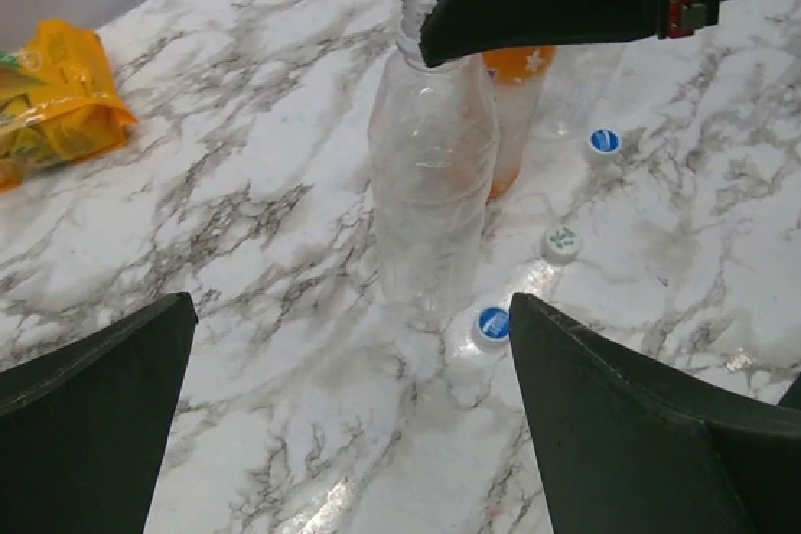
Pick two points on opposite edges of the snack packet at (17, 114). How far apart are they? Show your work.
True size ≈ 11.3 cm
Edges: (0, 50), (33, 170)
Apparent size = √((33 - 0)² + (170 - 50)²) = 124 px
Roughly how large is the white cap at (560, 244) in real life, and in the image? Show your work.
True size ≈ 3.2 cm
Edges: (546, 259), (574, 231)
Apparent size = √((574 - 546)² + (259 - 231)²) = 40 px
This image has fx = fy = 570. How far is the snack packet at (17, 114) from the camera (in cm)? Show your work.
Distance from the camera = focal length × true size / apparent size = 570 × 11.3 / 124 = 51.9 cm
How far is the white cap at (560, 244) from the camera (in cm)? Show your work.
Distance from the camera = focal length × true size / apparent size = 570 × 3.2 / 40 = 45.6 cm
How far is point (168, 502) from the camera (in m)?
0.385
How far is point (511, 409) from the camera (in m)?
0.403
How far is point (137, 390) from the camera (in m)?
0.117
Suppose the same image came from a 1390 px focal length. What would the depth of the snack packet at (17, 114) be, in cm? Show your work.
Distance from the camera = focal length × true size / apparent size = 1390 × 11.3 / 124 = 126.7 cm
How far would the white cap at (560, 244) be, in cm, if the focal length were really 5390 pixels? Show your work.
Distance from the camera = focal length × true size / apparent size = 5390 × 3.2 / 40 = 431.2 cm
